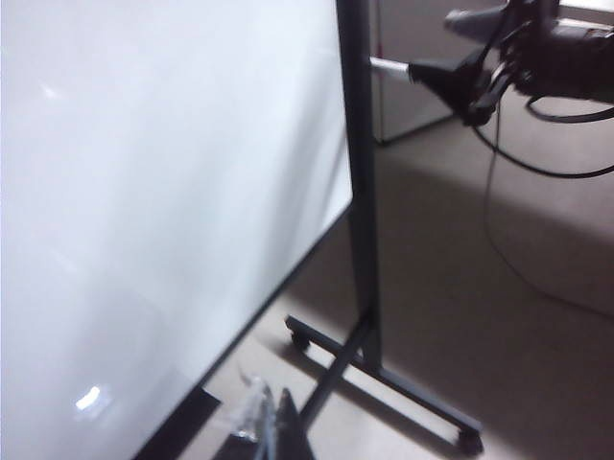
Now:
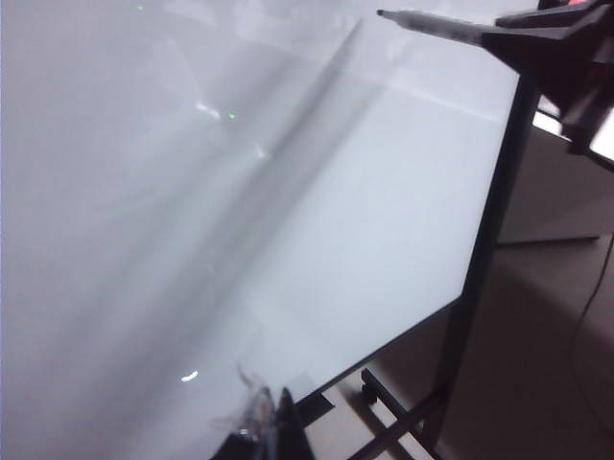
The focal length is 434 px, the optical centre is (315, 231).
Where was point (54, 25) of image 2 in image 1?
out of view
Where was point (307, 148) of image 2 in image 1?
out of view
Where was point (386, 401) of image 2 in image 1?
[317, 341]
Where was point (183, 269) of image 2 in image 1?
out of view
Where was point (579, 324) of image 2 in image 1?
[487, 196]
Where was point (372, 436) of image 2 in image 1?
[315, 382]
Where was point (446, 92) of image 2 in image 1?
out of view
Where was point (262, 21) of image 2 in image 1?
out of view
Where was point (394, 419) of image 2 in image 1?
[332, 356]
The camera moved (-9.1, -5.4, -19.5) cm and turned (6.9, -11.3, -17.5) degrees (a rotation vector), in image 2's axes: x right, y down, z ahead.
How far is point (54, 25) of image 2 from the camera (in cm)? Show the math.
Match in image 1: out of view, so can't triangulate
Depth by eye ≈ 24.3 cm
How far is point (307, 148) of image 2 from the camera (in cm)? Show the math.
Match in image 1: out of view, so can't triangulate
Depth by eye ≈ 39.8 cm
